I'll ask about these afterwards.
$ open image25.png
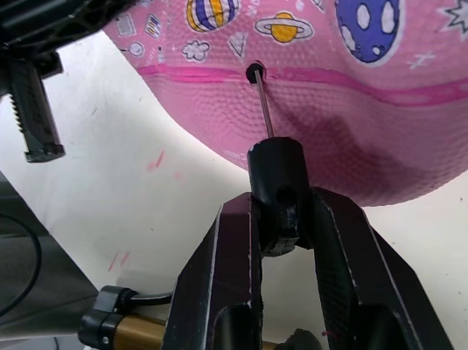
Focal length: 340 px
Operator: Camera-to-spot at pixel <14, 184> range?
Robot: 39 centimeters
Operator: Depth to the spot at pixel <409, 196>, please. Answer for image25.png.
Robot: 9 centimeters
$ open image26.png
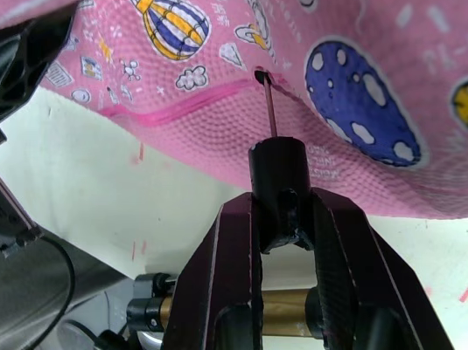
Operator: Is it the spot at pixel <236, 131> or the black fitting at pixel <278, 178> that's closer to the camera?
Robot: The black fitting at pixel <278, 178>
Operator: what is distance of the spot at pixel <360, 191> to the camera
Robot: 12 centimeters
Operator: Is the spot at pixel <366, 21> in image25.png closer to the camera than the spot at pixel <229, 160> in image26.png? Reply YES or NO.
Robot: YES
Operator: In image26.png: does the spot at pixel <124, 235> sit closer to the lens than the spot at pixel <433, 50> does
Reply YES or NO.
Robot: NO
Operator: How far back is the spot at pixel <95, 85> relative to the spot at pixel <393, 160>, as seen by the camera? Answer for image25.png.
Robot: 24 centimeters
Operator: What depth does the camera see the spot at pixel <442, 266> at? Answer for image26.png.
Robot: 18 centimeters
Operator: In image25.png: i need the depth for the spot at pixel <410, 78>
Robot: 7 centimeters
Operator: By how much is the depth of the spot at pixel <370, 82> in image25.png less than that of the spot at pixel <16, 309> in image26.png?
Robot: 49 centimeters
